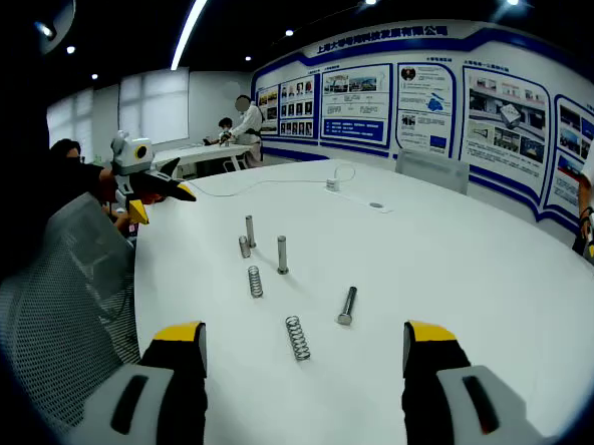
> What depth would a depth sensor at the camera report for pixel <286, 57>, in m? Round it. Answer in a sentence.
Pixel <286, 57> is at a depth of 3.03 m.
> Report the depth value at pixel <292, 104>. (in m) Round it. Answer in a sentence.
Pixel <292, 104> sits 3.28 m from the camera.
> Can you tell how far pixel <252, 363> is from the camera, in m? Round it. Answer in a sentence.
Pixel <252, 363> appears at a camera distance of 0.17 m.
